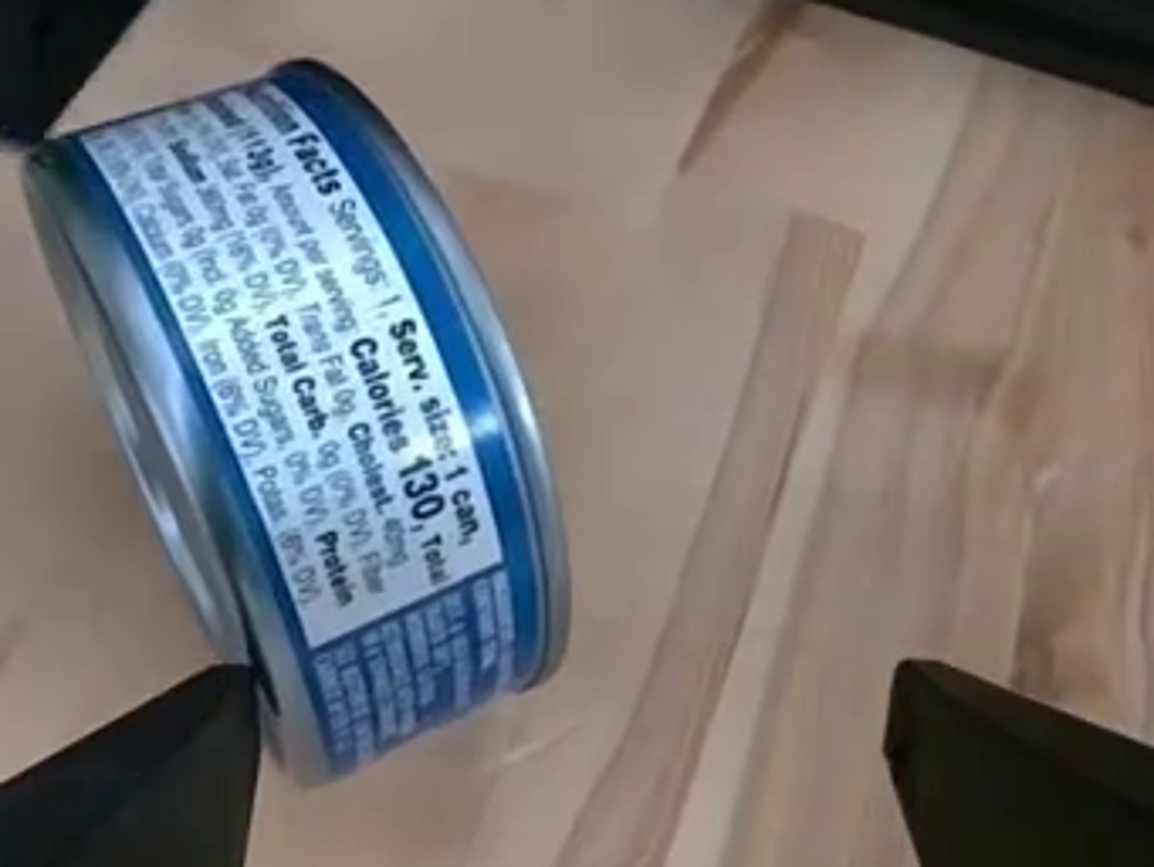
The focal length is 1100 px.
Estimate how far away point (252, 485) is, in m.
0.11
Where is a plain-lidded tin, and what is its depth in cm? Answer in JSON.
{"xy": [309, 384], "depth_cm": 11.1}
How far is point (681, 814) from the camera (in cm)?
16.3
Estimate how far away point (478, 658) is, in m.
0.13
